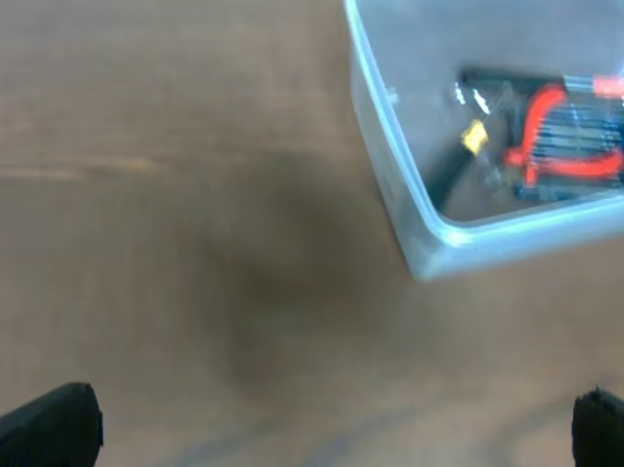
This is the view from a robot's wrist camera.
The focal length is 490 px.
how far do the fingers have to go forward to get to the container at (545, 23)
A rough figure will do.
Around 39 centimetres to go.
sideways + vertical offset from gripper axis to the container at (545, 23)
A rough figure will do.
Go 18 centimetres to the right and 6 centimetres up.
